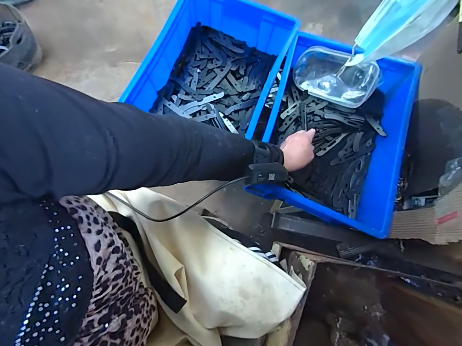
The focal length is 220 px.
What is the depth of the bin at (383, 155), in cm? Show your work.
Opposite edges: (389, 57), (337, 223)
True span ≈ 42.0 cm
Span in the image = √((389 − 337)² + (223 − 57)²) = 174 px
Depth = focal length × true span / span in the image = 220 × 42.0 / 174 = 53.1 cm
